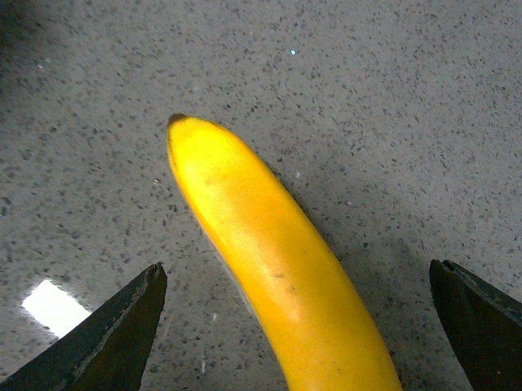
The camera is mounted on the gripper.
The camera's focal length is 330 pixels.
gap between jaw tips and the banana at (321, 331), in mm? 21 mm
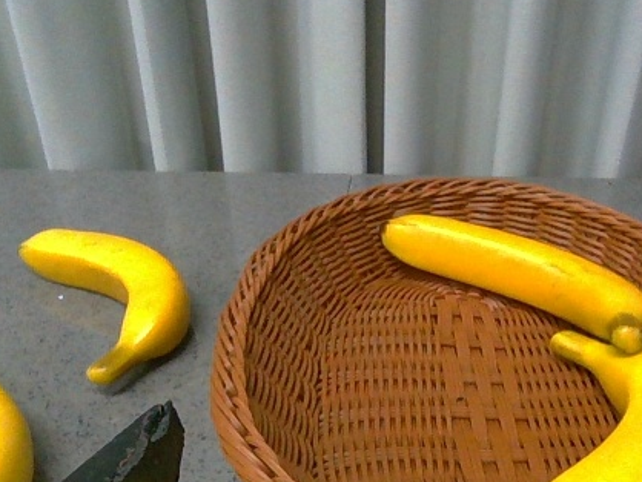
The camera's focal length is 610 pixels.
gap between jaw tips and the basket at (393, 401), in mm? 230 mm
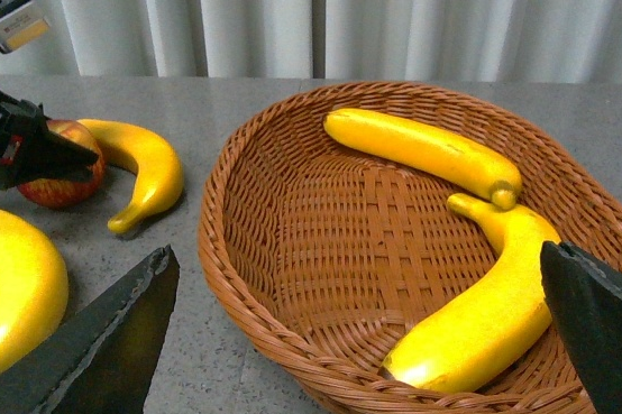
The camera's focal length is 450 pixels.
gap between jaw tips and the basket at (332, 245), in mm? 229 mm
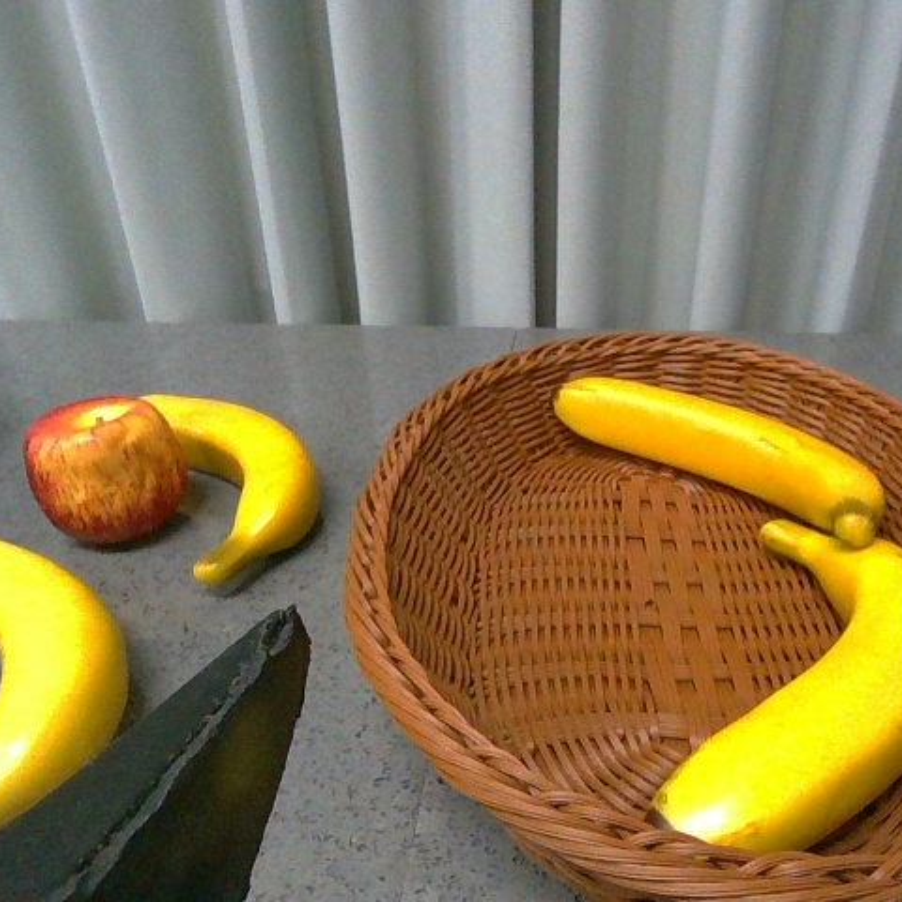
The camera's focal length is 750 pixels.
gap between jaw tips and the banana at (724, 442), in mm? 297 mm
